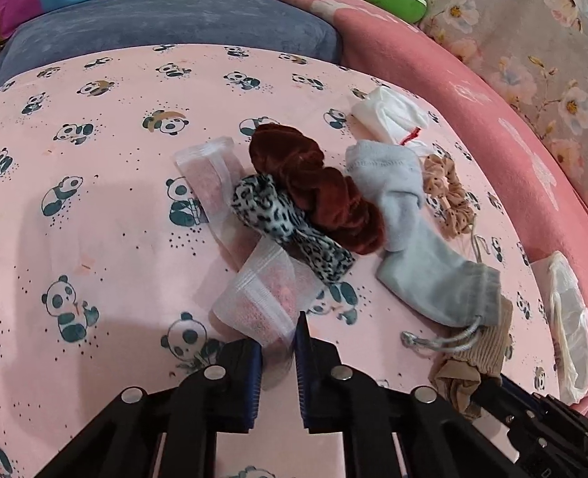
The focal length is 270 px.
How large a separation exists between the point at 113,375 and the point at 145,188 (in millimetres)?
103

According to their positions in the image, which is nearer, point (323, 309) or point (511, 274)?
point (323, 309)

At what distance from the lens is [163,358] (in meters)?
0.103

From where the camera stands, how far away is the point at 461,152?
32.1 cm

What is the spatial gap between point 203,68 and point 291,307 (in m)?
0.241

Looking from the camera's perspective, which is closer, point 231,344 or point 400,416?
point 400,416

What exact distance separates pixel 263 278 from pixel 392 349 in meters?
0.091

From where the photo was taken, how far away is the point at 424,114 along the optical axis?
244 millimetres

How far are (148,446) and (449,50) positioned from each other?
133.3 cm

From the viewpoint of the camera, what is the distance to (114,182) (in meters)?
0.135

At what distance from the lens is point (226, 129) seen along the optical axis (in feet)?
0.600

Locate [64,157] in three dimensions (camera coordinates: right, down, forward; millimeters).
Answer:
(-155, -58, 131)

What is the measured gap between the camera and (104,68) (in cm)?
19.0

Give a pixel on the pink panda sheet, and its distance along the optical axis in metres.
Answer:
(53, 249), 0.105 metres

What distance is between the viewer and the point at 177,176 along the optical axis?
0.150 meters

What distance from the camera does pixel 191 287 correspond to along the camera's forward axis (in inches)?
4.84

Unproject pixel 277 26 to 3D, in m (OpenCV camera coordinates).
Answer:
(-0.027, -0.425, 0.424)

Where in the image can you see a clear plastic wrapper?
(257, 302)

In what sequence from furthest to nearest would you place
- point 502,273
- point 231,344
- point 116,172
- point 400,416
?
point 502,273, point 116,172, point 231,344, point 400,416

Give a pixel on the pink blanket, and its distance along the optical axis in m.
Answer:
(475,107), 0.380 m

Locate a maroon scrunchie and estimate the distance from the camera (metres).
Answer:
[320,187], 0.104 metres

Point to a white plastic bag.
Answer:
(569, 325)
